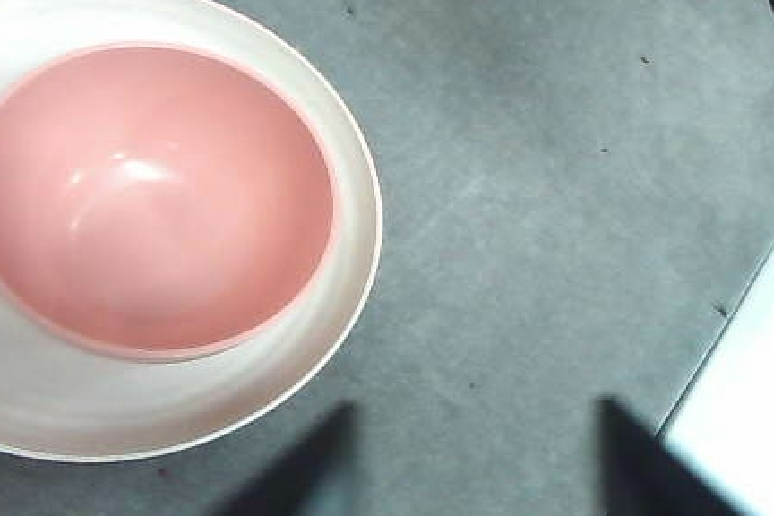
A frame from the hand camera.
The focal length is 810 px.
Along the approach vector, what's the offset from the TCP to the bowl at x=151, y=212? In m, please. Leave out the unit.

0.204

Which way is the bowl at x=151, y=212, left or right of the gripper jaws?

left

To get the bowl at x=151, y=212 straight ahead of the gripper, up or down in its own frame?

down

